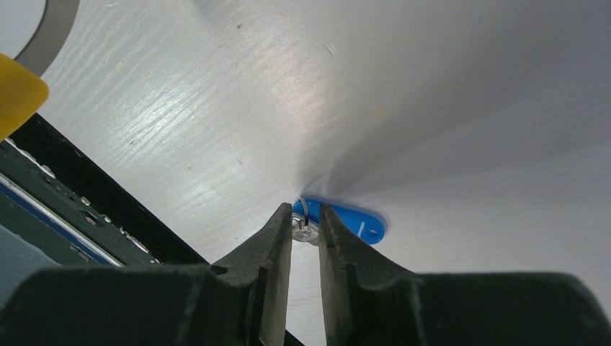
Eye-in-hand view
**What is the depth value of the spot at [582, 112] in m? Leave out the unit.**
0.101

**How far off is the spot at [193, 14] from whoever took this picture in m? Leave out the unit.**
0.114

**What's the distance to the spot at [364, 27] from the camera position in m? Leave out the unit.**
0.102

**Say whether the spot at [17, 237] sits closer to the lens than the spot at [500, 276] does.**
no

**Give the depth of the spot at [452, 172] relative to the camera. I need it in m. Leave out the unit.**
0.127

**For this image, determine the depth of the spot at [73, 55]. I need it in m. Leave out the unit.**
0.140

